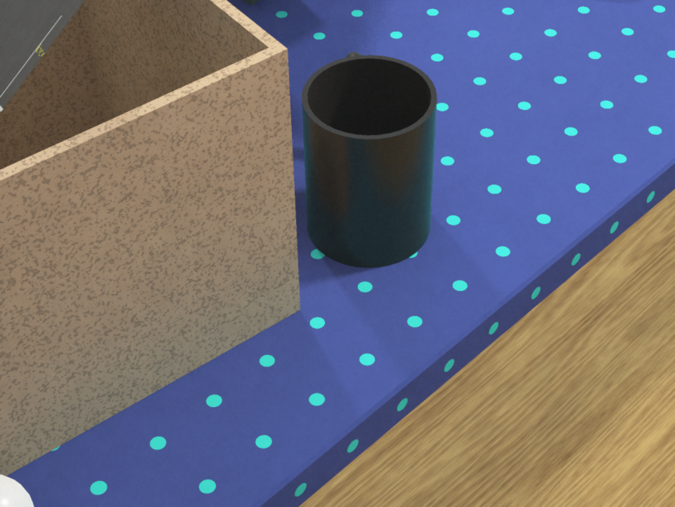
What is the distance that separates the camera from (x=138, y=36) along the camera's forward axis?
27.34 inches

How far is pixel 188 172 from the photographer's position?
0.582 metres

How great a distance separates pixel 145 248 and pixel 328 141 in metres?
0.122

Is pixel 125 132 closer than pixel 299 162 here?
Yes

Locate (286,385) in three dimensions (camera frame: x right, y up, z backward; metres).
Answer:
(-0.026, -0.067, -0.661)

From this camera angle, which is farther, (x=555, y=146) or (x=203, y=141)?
(x=555, y=146)

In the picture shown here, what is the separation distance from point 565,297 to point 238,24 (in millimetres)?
1193

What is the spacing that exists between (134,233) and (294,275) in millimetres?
117

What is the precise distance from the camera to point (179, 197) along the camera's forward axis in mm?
588

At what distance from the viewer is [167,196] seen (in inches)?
22.94

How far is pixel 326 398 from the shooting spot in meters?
0.654

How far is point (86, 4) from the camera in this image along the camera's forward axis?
0.736m

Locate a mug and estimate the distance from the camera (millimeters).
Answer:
[368, 173], 670 millimeters

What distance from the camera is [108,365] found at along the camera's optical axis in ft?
2.046

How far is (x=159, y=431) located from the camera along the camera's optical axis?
641 mm

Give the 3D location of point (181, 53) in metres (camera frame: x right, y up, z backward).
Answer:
(-0.079, 0.101, -0.659)

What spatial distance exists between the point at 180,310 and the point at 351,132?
0.164 m

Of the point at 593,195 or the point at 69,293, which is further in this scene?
the point at 593,195
